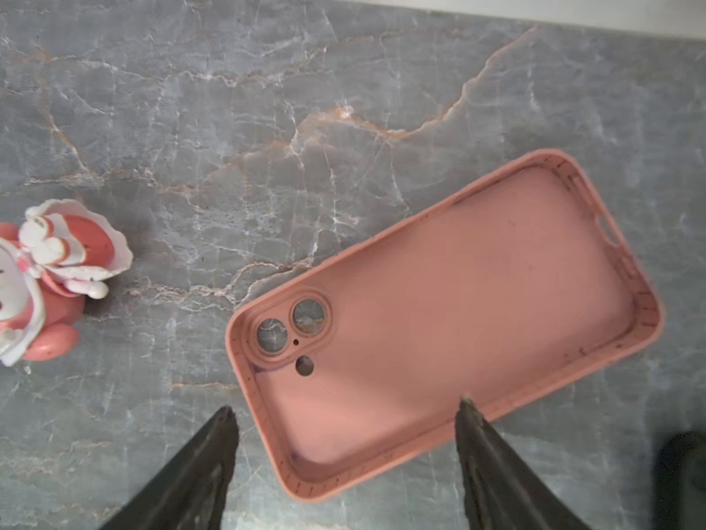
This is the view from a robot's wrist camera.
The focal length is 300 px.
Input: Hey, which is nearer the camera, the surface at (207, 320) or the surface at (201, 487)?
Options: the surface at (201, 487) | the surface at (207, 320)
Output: the surface at (201, 487)
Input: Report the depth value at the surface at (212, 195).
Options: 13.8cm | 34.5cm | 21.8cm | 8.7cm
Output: 13.8cm
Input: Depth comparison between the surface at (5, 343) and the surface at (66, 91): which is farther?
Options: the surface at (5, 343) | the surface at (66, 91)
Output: the surface at (66, 91)
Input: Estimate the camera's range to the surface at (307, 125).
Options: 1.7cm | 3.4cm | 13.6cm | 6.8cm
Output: 13.6cm
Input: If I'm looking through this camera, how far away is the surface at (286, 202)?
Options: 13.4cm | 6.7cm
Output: 13.4cm
